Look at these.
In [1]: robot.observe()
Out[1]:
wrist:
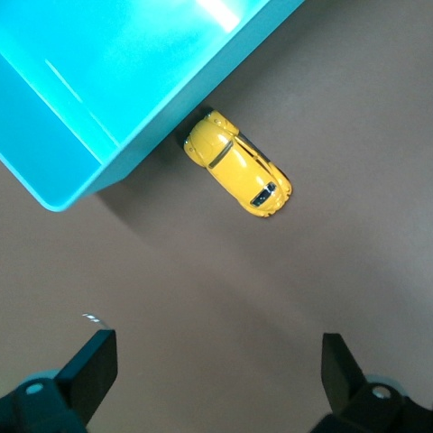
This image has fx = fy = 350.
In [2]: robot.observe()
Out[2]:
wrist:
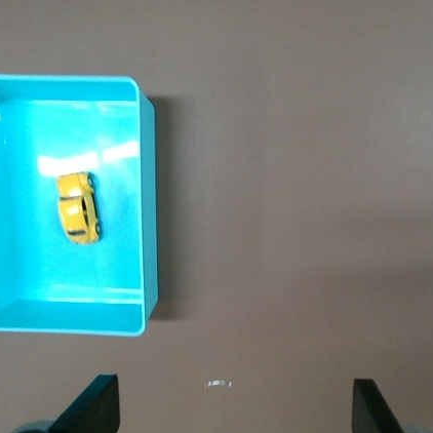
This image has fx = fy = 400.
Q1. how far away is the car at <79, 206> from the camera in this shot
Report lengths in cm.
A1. 55.9

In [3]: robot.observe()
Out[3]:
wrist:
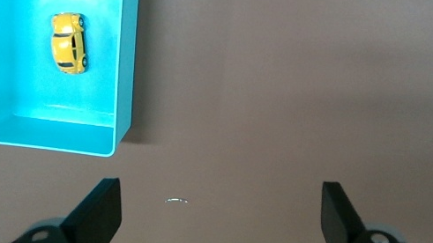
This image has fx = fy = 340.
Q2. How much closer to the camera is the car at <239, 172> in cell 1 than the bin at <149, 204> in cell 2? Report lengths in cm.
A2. 24.2

